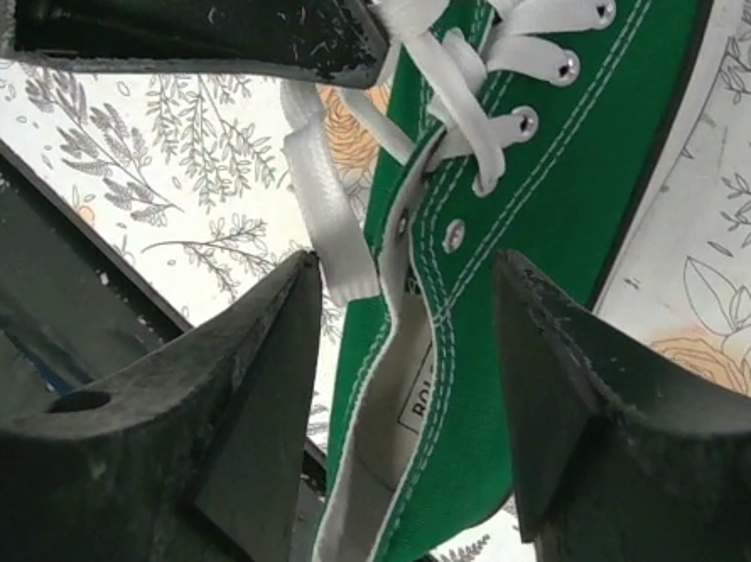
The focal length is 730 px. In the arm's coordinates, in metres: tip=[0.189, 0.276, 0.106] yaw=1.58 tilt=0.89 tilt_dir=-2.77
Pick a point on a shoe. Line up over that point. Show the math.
Shoe: at (562, 39)
Spot straight below the gripper: (470, 238)
Offset right in the image ≈ 0.020 m
Offset up in the image ≈ 0.050 m
Image right, in the arm's axes = (cos(yaw), sin(yaw)) = (cos(1.58), sin(1.58)) = (-0.009, 1.000)
Image up, in the arm's axes = (-sin(yaw), cos(yaw)) = (-1.000, -0.009)
Move = offset right * image right + offset up * image up = 0.020 * (-0.009, 1.000) + 0.050 * (-1.000, -0.009) = (-0.050, 0.020) m
Goal = tip + move = (0.189, 0.276) + (-0.050, 0.020) = (0.139, 0.296) m
Length of the move = sqrt((-0.050)^2 + 0.020^2) = 0.054 m
Already lined up (within 0.02 m)? 0.054 >= 0.02, so no
